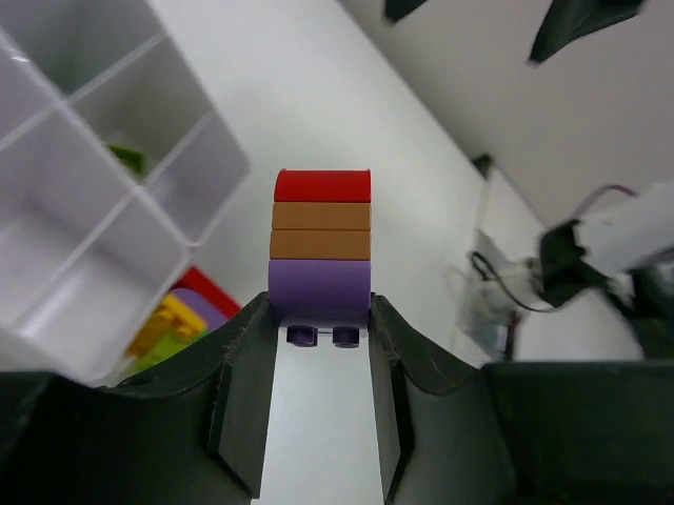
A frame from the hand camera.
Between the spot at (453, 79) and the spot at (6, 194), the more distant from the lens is the spot at (453, 79).
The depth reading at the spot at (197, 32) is 43.3 cm.
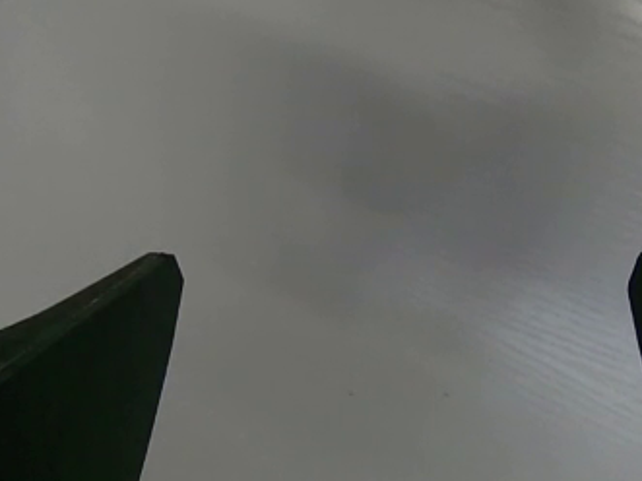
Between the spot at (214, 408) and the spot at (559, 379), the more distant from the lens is the spot at (214, 408).
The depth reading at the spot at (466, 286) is 26.3 cm.
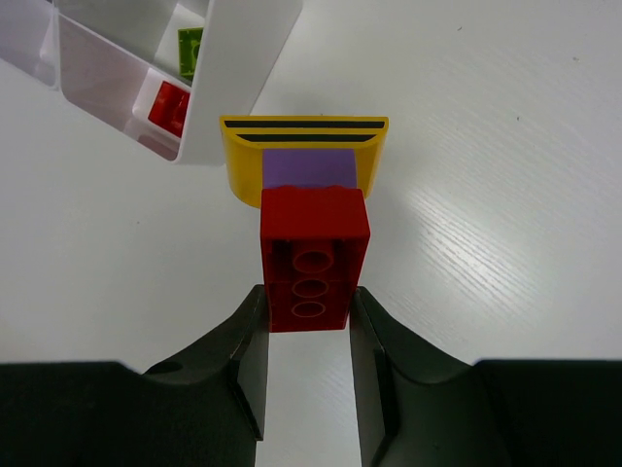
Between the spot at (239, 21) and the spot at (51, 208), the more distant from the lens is the spot at (51, 208).
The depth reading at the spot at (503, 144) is 26.7 cm.
